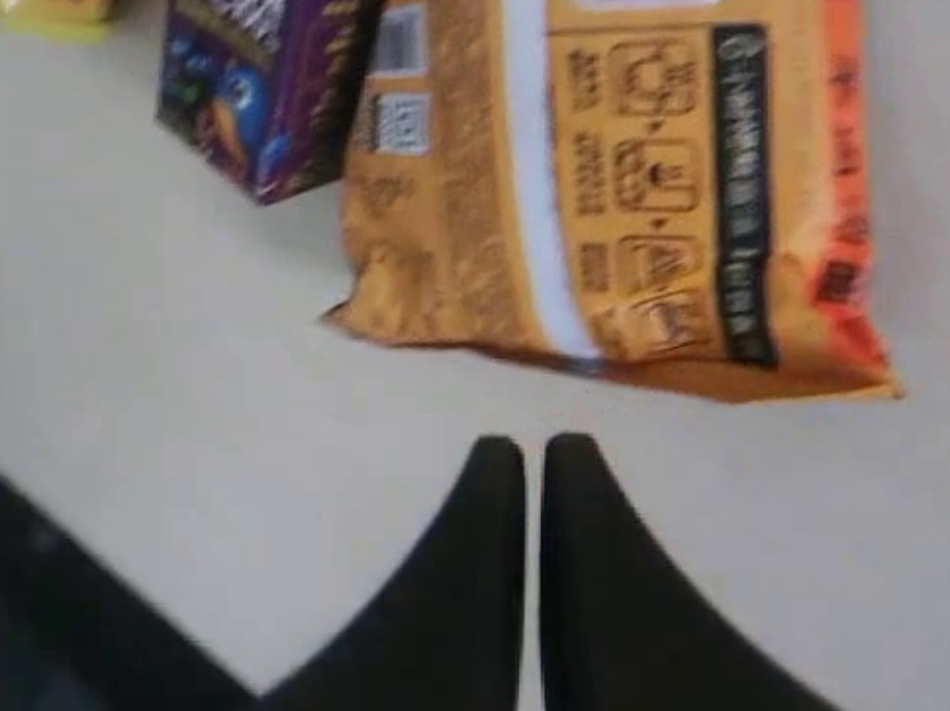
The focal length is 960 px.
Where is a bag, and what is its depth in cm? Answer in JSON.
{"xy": [608, 171], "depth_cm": 20.8}
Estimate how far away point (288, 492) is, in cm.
32.5
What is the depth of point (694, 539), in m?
0.256
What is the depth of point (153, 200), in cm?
34.0
